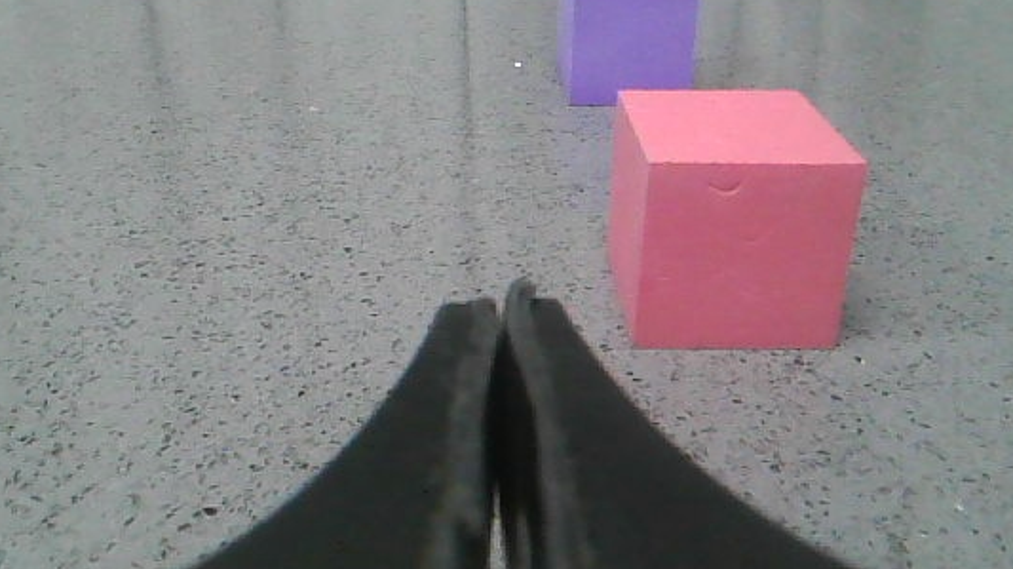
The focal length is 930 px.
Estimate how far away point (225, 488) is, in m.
0.222
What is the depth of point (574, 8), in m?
0.444
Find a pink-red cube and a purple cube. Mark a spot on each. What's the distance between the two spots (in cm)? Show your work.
Pink-red cube: at (738, 187), depth: about 25.6 cm
Purple cube: at (630, 16), depth: about 44.7 cm
Offset in the image plane: about 7.4 cm
Depth offset = 44.7 - 25.6 = 19.1 cm
Total distance = sqrt(offset in the image plane^2 + depth offset^2) = sqrt(7.4^2 + 19.1^2) = 20.5 cm
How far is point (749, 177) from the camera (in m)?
0.255
